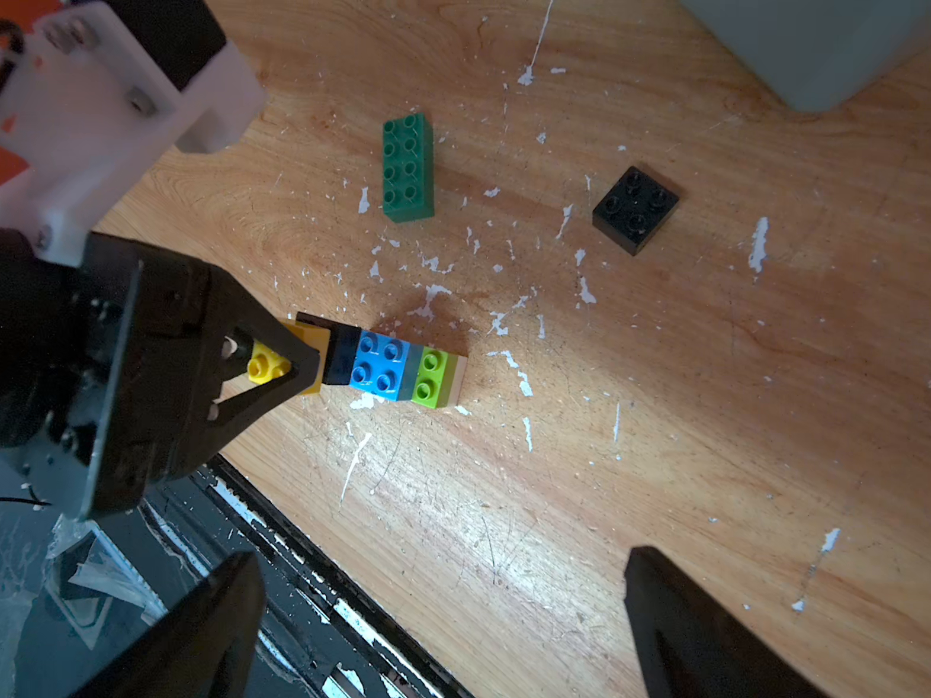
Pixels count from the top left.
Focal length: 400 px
<question>How much up or down, in end-effector terms, separates the jaws' aim from the square black brick near (638, 202) (inches)? Round it. Don't use digits.</question>
<answer>Two inches up.</answer>
<question>How much up or down, in end-effector terms, separates the jaws' aim from the dark green brick near (409, 148) (inches)? Round it. Don't use digits.</question>
<answer>Three inches up.</answer>
<question>To grab the dark green brick near (409, 148), do I steer left or right?</question>
<answer>Left.</answer>
<question>For alignment with the square black brick near (638, 202), what lateral step should the arm take (inches)? Round it. Don't use digits.</question>
<answer>Four inches right.</answer>
